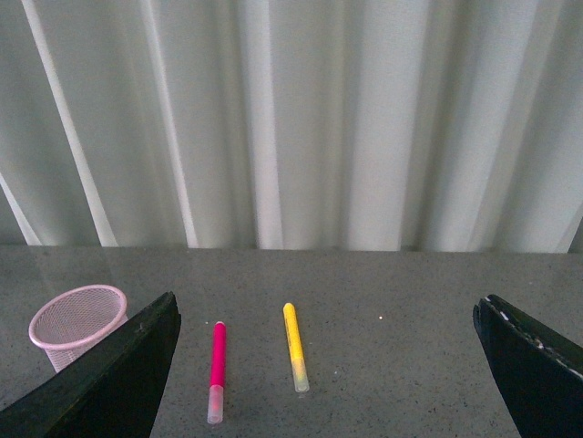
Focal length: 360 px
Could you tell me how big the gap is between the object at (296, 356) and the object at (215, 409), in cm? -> 8
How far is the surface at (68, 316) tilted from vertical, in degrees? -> 35
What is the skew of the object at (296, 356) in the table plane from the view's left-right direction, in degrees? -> 82
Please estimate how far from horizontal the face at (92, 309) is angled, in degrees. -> 56
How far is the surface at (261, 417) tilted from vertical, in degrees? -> 90
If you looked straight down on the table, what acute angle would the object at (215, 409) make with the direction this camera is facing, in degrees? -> 7
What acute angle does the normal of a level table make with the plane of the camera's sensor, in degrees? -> 28
